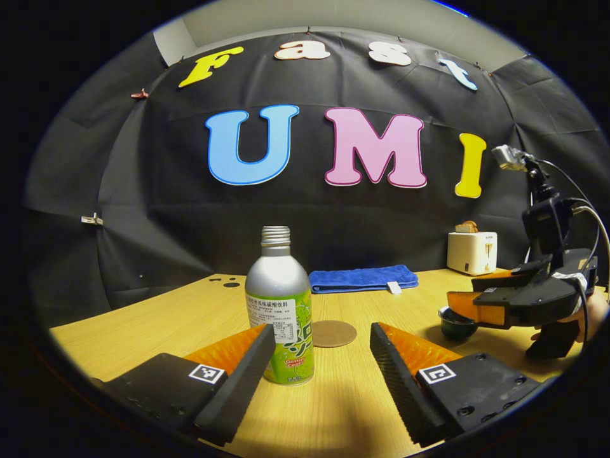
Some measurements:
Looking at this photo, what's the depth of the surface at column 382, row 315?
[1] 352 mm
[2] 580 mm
1
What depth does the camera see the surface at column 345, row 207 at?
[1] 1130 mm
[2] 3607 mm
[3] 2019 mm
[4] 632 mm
4
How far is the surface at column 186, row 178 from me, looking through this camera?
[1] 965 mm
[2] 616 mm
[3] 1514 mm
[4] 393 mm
2
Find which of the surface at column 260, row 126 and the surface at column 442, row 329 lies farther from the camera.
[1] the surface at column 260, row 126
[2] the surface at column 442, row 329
1
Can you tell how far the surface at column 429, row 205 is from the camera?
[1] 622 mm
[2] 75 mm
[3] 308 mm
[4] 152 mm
1
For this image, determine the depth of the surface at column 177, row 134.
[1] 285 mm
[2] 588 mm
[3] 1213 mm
2
